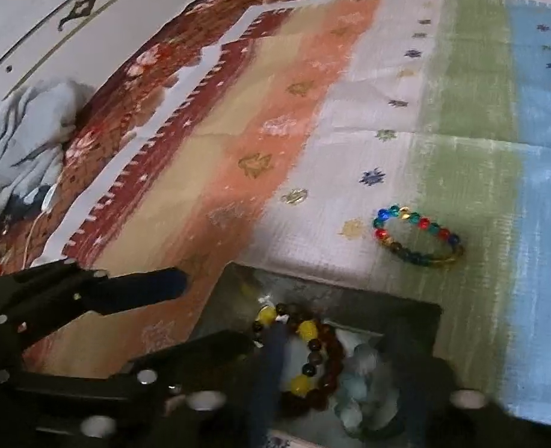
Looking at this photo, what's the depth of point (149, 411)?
About 11.5 centimetres from the camera.
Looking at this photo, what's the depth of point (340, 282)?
About 28.5 centimetres from the camera.
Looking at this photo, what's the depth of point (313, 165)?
About 37.0 centimetres from the camera.
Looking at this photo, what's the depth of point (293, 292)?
About 24.5 centimetres from the camera.
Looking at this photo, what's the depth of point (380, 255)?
About 28.5 centimetres from the camera.
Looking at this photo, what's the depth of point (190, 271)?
About 33.6 centimetres from the camera.
